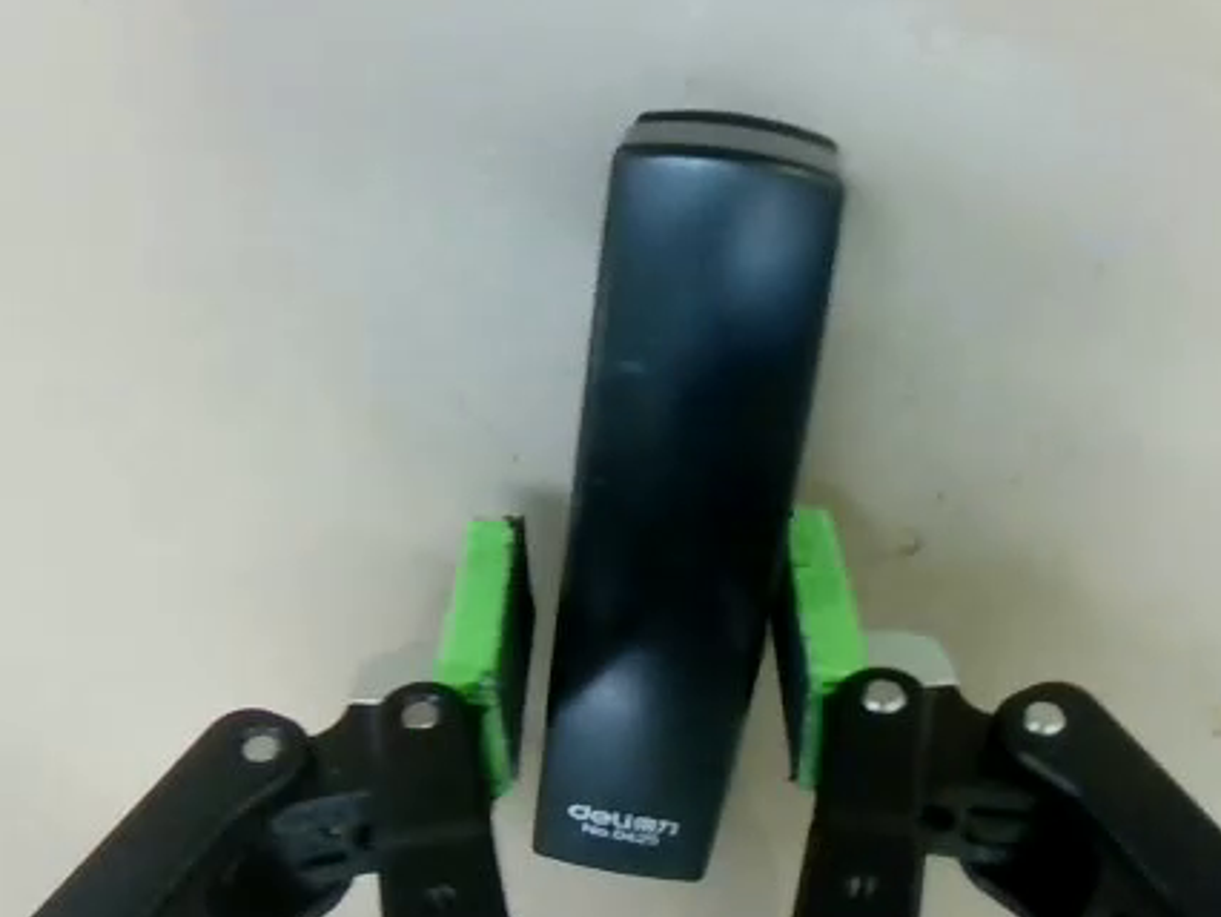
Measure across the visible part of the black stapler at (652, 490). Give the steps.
Actual span ≈ 2.6 cm
Opposite edges: (575, 479), (790, 510)
Span in pixels = √((790 − 575)² + (510 − 479)²) = 217 px
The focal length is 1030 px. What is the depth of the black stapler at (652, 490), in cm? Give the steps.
Distance = focal length × actual span ÷ span in pixels = 1030 × 2.6 ÷ 217 = 12.3 cm
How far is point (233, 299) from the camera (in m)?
0.18
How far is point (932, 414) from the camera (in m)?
0.17
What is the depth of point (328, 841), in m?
0.09
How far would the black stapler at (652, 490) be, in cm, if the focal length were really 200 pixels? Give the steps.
Distance = focal length × actual span ÷ span in pixels = 200 × 2.6 ÷ 217 = 2.4 cm
